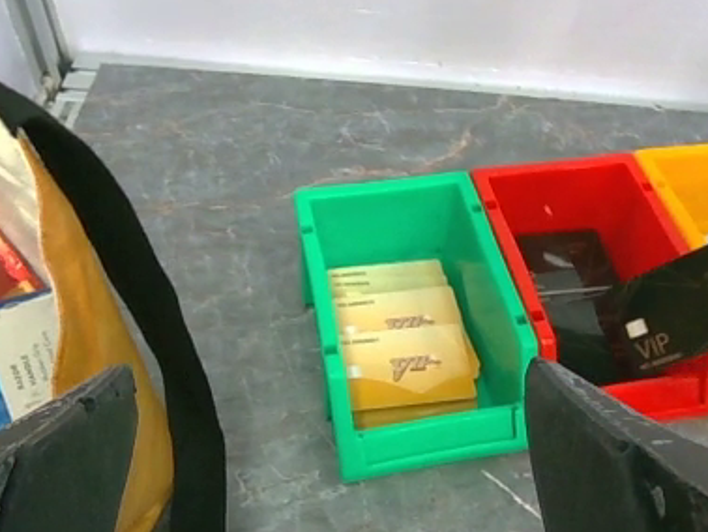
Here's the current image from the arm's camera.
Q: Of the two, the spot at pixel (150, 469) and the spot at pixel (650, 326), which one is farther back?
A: Measured from the camera, the farther of the spot at pixel (150, 469) and the spot at pixel (650, 326) is the spot at pixel (650, 326).
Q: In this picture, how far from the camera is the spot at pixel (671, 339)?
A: The scene depth at the spot at pixel (671, 339) is 43.9 centimeters.
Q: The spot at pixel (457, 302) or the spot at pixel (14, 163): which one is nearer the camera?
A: Of the spot at pixel (457, 302) and the spot at pixel (14, 163), the camera is closer to the spot at pixel (14, 163).
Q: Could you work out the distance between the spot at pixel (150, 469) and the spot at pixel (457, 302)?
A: A string stretched from the spot at pixel (150, 469) to the spot at pixel (457, 302) would measure 24.8 centimeters.
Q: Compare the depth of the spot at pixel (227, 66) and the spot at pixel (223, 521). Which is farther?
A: Ranking the spot at pixel (227, 66) and the spot at pixel (223, 521) by depth, the farther comes out as the spot at pixel (227, 66).
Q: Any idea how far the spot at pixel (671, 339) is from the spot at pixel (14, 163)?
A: The distance of the spot at pixel (671, 339) from the spot at pixel (14, 163) is about 36.8 centimeters.
